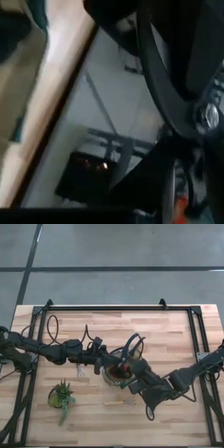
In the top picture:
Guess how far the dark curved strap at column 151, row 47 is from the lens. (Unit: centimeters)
approximately 10cm
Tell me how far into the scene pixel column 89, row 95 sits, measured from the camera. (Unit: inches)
approximately 118in
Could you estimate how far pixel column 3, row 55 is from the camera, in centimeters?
approximately 16cm
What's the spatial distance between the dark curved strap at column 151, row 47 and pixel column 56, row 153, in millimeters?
approximately 2590mm
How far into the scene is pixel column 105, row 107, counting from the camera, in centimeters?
approximately 355cm
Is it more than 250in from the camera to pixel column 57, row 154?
no
